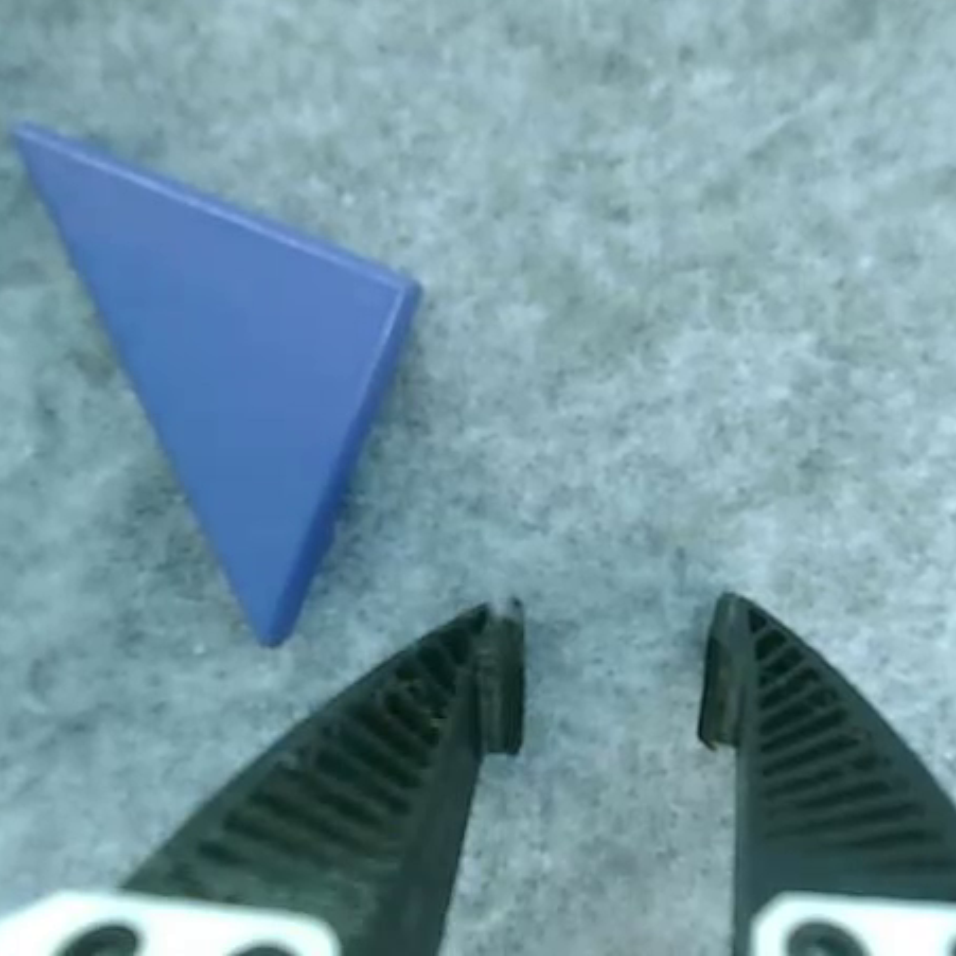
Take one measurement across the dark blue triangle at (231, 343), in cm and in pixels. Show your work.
Actual size ≈ 3.0 cm
Endpoints: (135, 391), (383, 269)
Size in pixels = √((383 - 135)² + (391 - 269)²) = 276 px
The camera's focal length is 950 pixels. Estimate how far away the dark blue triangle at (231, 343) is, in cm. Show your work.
Distance from the camera = focal length · actual size / size in pixels = 950 · 3.0 / 276 = 10.3 cm
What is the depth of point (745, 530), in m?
0.118
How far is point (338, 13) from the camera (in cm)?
11.1
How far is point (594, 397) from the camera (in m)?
0.116
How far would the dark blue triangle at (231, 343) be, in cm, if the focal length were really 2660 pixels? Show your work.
Distance from the camera = focal length · actual size / size in pixels = 2660 · 3.0 / 276 = 28.9 cm
